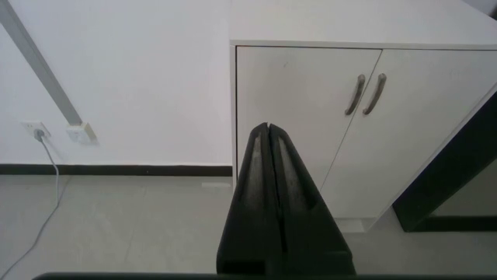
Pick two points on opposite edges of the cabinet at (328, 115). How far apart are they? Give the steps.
Actual span ≈ 49.2 cm
Edges: (232, 115), (472, 115)
Apparent span = 472 − 232 = 240 px
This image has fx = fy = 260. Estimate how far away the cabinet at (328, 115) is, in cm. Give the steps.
Distance from the camera = focal length × actual span ÷ apparent span = 260 × 49.2 ÷ 240 = 53.3 cm
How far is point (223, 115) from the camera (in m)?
0.869
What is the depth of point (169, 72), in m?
0.745
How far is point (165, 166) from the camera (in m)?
1.055
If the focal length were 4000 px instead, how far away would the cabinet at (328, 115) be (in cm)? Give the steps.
Distance from the camera = focal length × actual span ÷ apparent span = 4000 × 49.2 ÷ 240 = 820.0 cm
